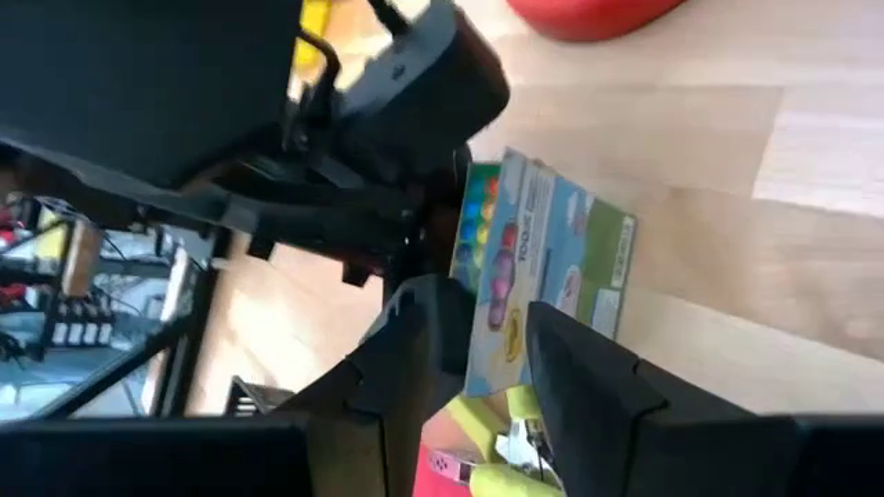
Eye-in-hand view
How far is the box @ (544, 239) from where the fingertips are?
2.3 inches
